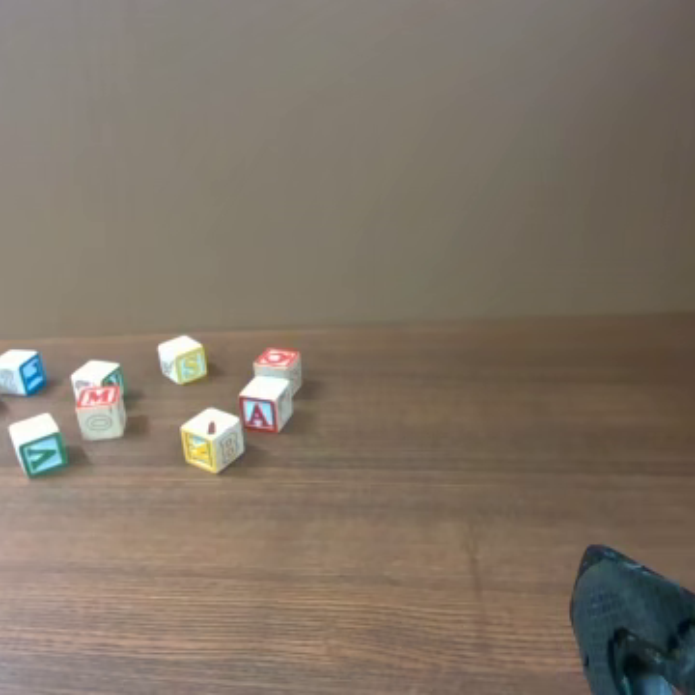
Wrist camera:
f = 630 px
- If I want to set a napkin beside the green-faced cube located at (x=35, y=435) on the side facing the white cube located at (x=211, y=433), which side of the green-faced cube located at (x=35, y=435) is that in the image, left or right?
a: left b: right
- b
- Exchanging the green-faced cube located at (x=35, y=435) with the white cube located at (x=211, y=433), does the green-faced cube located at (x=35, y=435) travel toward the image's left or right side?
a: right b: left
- a
